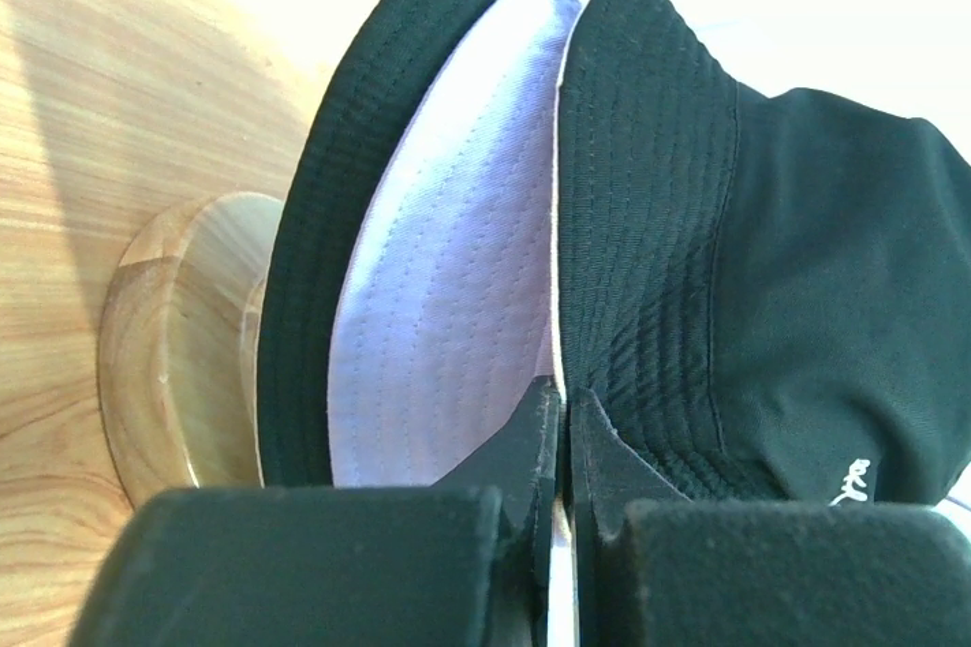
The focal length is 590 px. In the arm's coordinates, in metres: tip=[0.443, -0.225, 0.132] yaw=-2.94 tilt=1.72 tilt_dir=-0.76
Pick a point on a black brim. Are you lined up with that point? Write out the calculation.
Black brim: at (417, 26)
Going straight down, the gripper lands at: (400, 435)
Error right in the picture ≈ -0.095 m, ignoring height (the point only appears right of the landing spot because of the viewpoint)
Error up in the picture ≈ 0.013 m
Picture right, in the arm's axes = (cos(yaw), sin(yaw)) = (cos(-2.94), sin(-2.94)) = (-0.980, -0.200)
Picture up, in the arm's axes = (-sin(yaw), cos(yaw)) = (0.200, -0.980)
Move = error right × picture right + error up × picture up = -0.095 × (-0.980, -0.200) + 0.013 × (0.200, -0.980) = (0.096, 0.006) m
Target = tip + move = (0.443, -0.225) + (0.096, 0.006) = (0.539, -0.219) m
Length of the move = √(0.096² + 0.006²) = 0.096 m
Lined up (within 0.02 m)? 0.096 ≥ 0.02, so no
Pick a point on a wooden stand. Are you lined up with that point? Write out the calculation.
Wooden stand: at (183, 302)
Going straight down, the gripper lands at: (400, 435)
Error right in the picture ≈ -0.045 m
Error up in the picture ≈ 0.047 m
Picture right, in the arm's axes = (cos(yaw), sin(yaw)) = (cos(-2.94), sin(-2.94)) = (-0.980, -0.200)
Picture up, in the arm's axes = (-sin(yaw), cos(yaw)) = (0.200, -0.980)
Move = error right × picture right + error up × picture up = -0.045 × (-0.980, -0.200) + 0.047 × (0.200, -0.980) = (0.053, -0.037) m
Target = tip + move = (0.443, -0.225) + (0.053, -0.037) = (0.496, -0.262) m
Length of the move = √(0.053² + (-0.037)²) = 0.065 m
Lined up (within 0.02 m)? 0.065 ≥ 0.02, so no
